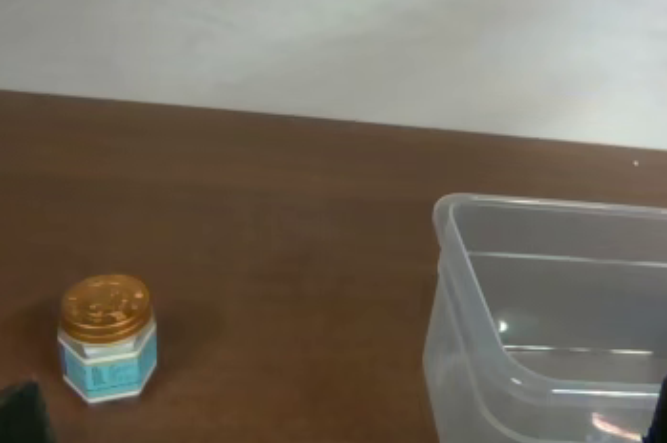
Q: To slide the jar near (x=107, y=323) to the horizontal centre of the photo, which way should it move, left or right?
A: right
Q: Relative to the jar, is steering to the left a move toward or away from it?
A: toward
